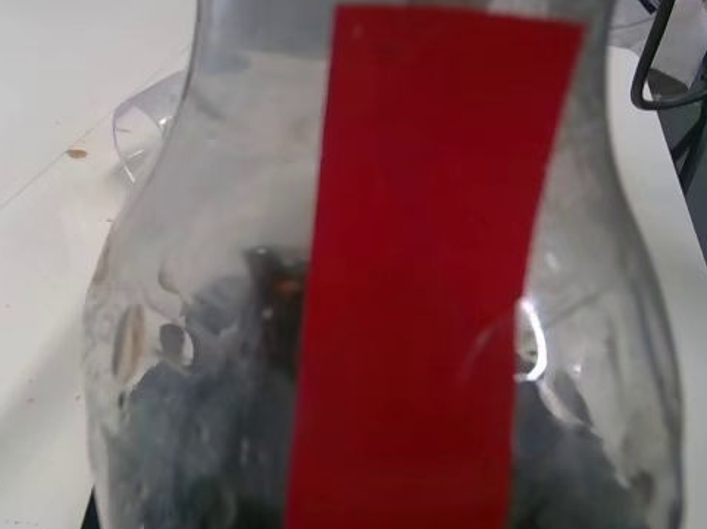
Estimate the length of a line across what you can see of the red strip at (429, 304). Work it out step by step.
Real size ≈ 2.5 cm
Edge pixels: (307, 291), (513, 313)
Size in the image = √((513 - 307)² + (313 - 291)²) = 207 px
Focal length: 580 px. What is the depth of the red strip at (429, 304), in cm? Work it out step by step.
Depth = focal length × real size / size in the image = 580 × 2.5 / 207 = 7.0 cm
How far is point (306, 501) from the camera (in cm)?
7.3
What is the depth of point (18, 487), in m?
0.210
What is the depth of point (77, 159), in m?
0.362
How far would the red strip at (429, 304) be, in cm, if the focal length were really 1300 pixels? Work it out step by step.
Depth = focal length × real size / size in the image = 1300 × 2.5 / 207 = 15.7 cm
